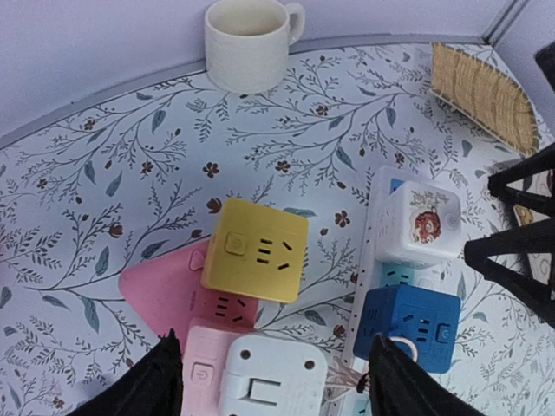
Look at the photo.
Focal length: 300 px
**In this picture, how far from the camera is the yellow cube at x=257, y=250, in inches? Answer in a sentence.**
Looking through the camera, the yellow cube at x=257, y=250 is about 7.2 in away.

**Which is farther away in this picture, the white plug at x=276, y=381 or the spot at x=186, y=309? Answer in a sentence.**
Checking the white plug at x=276, y=381 against the spot at x=186, y=309, the farther from the camera turns out to be the spot at x=186, y=309.

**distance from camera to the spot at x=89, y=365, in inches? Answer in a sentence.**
The depth at the spot at x=89, y=365 is 8.7 in.

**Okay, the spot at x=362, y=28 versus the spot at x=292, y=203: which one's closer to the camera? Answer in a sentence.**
Of the spot at x=362, y=28 and the spot at x=292, y=203, the one in front from the camera's view is the spot at x=292, y=203.

